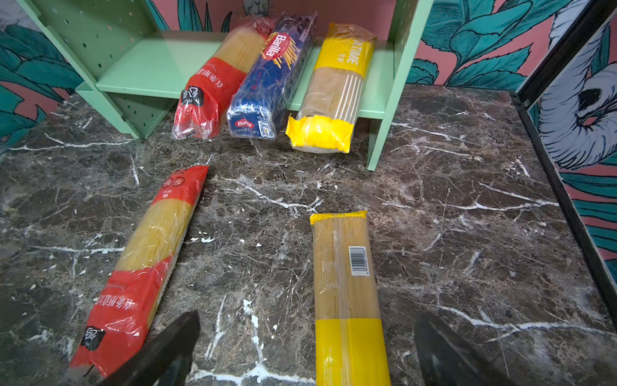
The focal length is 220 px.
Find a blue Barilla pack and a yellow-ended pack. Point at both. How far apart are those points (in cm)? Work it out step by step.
Blue Barilla pack: at (258, 107), depth ~ 25.2 cm
Yellow-ended pack: at (320, 130), depth ~ 24.4 cm
Offset across the image ~ 7.7 cm
Depth offset = 25.2 - 24.4 = 0.8 cm
Straight-line distance = sqrt(offset across the image**2 + depth offset**2) = sqrt(7.7**2 + 0.8**2) = 7.7 cm
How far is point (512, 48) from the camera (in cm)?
47.7
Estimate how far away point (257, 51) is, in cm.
35.2
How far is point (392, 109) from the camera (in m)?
0.29
